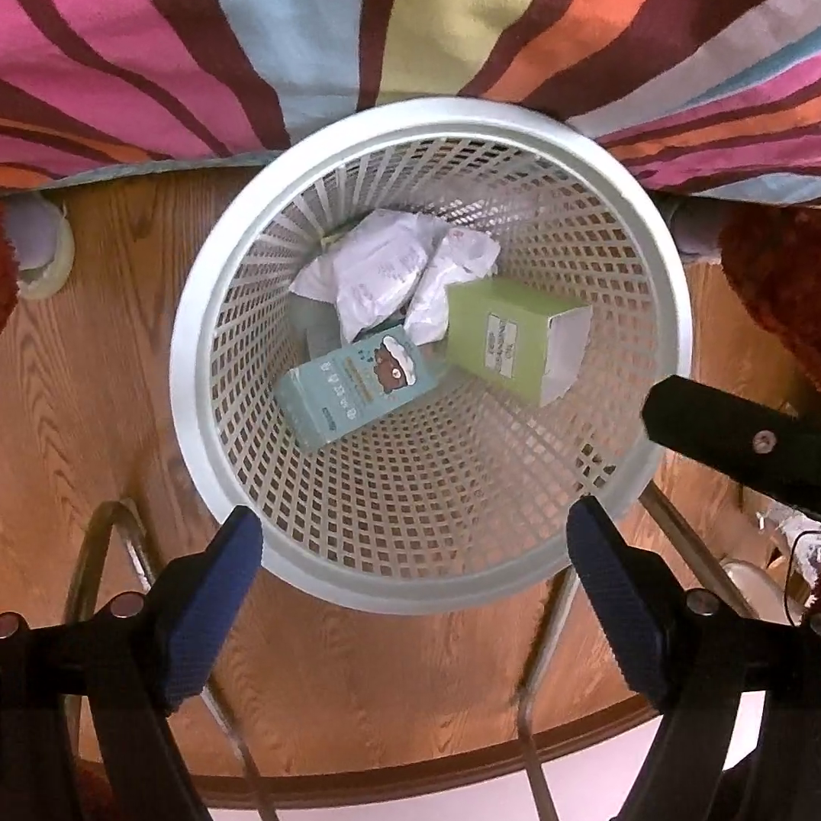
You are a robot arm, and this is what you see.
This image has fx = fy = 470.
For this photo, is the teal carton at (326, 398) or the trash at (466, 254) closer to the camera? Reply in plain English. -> Measured from the camera, the closer of the teal carton at (326, 398) and the trash at (466, 254) is the teal carton.
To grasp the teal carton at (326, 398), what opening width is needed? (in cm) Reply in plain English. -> In reality, the teal carton at (326, 398) is 4.4 centimeters wide.
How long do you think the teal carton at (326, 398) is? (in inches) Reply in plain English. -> The longest visible dimension of the teal carton at (326, 398) is 3.4 inches.
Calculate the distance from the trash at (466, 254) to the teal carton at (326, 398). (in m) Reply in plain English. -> Going straight from the trash at (466, 254) to the teal carton at (326, 398) covers 0.131 meters.
